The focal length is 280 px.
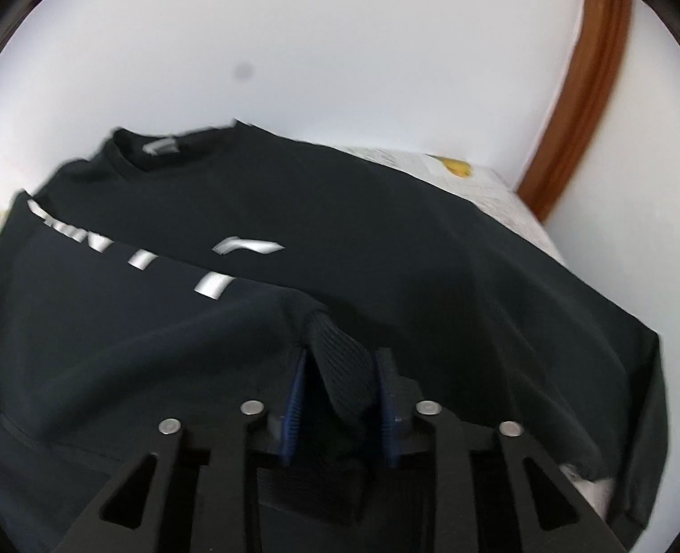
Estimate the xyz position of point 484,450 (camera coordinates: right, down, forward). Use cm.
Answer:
(4.1, 4.9, 5.9)

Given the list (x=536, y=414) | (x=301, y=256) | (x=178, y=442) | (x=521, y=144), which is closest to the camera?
(x=178, y=442)

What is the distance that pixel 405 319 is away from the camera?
0.495ft

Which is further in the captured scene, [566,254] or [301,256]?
[566,254]

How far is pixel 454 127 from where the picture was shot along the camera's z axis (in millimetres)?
317

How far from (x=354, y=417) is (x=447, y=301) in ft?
0.292

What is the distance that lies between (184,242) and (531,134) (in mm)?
481

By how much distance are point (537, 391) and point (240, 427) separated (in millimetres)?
141

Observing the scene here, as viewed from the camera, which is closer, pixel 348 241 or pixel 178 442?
pixel 178 442

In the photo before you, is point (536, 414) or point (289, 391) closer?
point (289, 391)

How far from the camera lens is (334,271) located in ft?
0.561

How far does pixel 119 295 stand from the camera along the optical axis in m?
0.141

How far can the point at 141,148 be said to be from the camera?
0.234 meters

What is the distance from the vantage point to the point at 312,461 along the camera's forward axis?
9.6cm

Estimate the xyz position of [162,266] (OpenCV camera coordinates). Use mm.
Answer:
(-119, -7, 160)

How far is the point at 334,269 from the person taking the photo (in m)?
0.172

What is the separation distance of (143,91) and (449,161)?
0.405 m

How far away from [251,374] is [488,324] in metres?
0.130

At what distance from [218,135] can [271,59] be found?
4.11 inches

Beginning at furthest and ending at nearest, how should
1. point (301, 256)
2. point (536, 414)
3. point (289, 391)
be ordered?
point (301, 256)
point (536, 414)
point (289, 391)

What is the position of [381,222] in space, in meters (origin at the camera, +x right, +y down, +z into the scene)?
(0.031, -0.039, 0.199)

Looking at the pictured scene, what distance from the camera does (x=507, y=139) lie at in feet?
1.084

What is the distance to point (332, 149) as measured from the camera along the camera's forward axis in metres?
0.263
